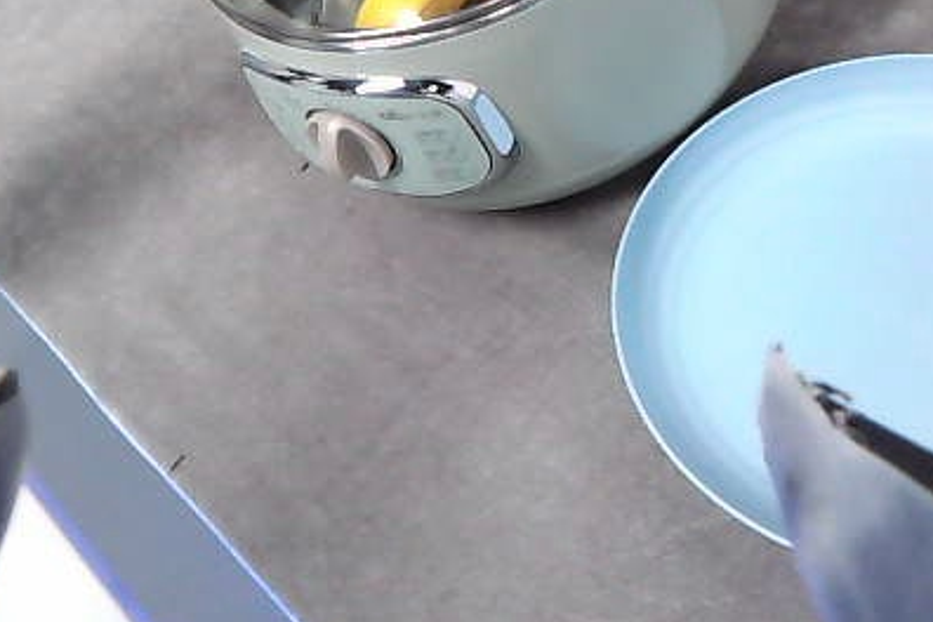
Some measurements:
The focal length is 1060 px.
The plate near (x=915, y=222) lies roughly 32.7 cm from the fingertips.
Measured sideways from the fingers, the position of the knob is 2.0 cm left.
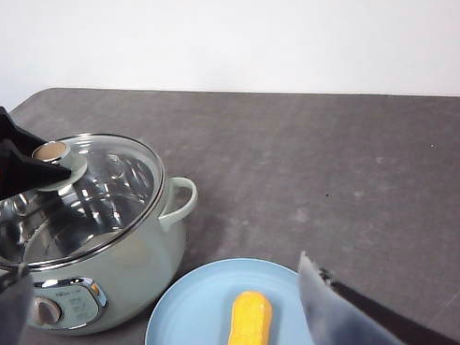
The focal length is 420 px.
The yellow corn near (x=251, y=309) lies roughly 32.5 cm from the fingertips.
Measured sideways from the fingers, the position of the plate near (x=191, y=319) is 2.7 cm right.
